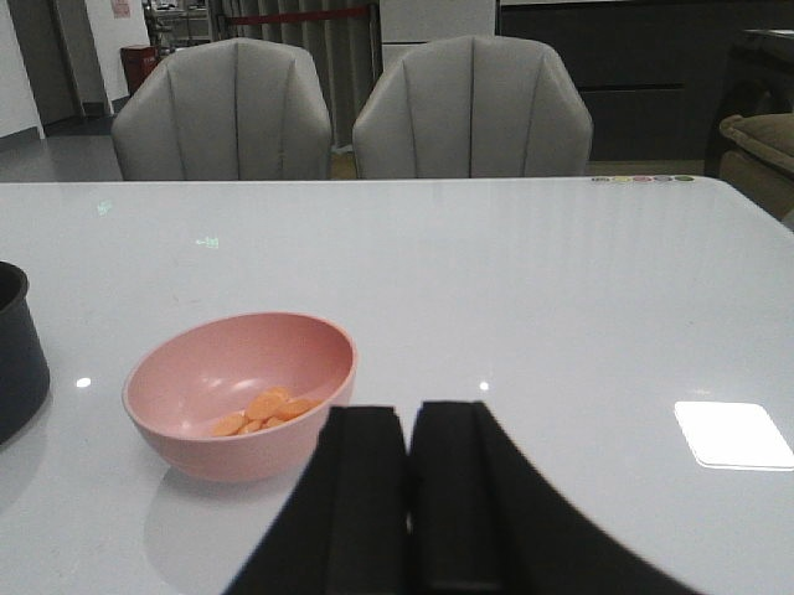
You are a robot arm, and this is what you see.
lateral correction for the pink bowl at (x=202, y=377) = left
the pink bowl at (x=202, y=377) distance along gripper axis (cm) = 26.2
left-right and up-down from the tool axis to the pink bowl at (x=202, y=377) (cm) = 13.3 to the left; 13.2 down
